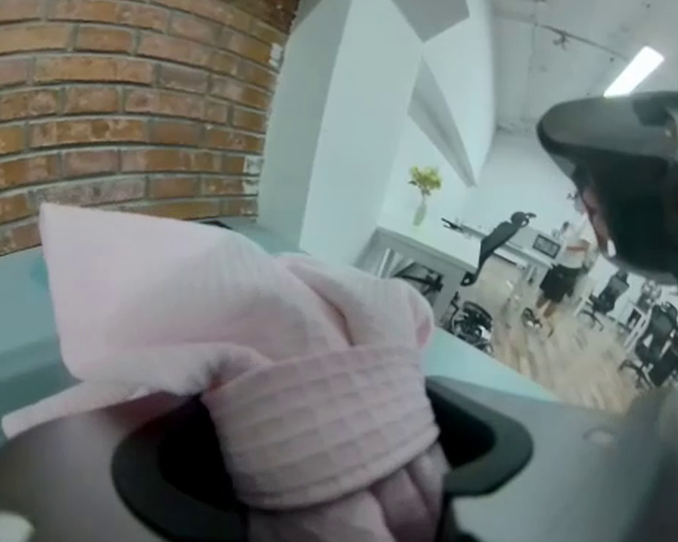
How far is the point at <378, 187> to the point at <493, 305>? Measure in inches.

96.3 inches

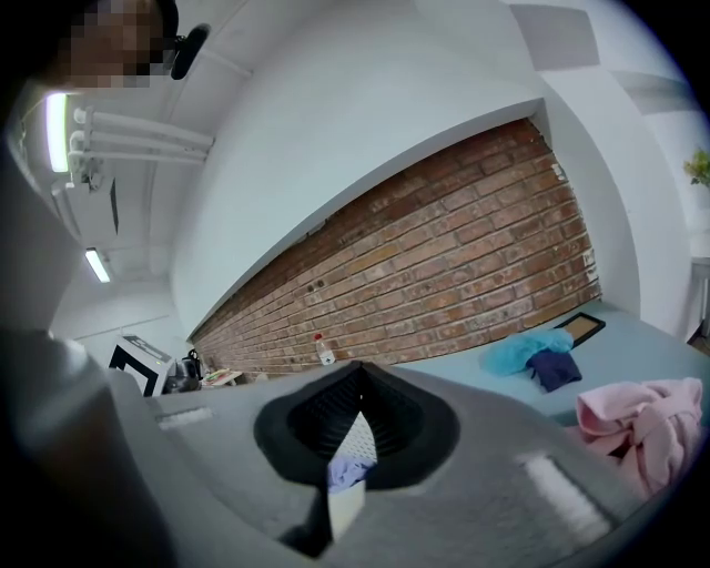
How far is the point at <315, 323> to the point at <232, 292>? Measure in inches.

28.9 inches

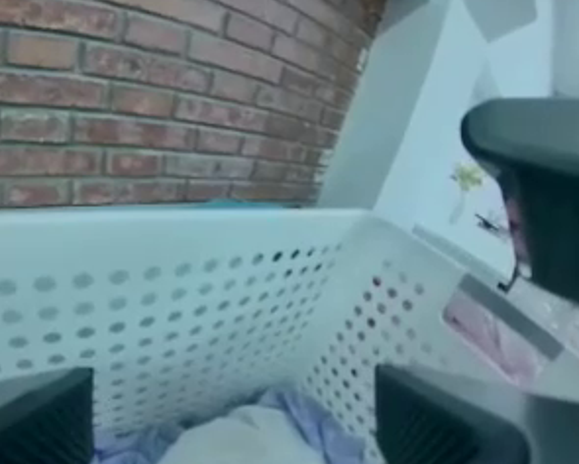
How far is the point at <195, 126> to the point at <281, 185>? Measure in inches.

13.1 inches

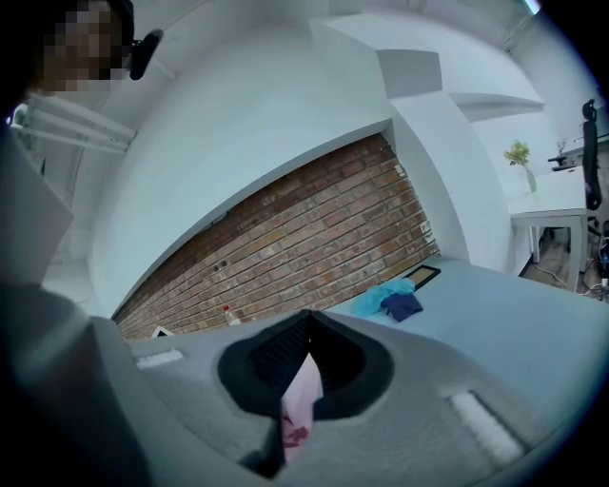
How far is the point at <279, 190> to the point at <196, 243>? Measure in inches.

23.6 inches

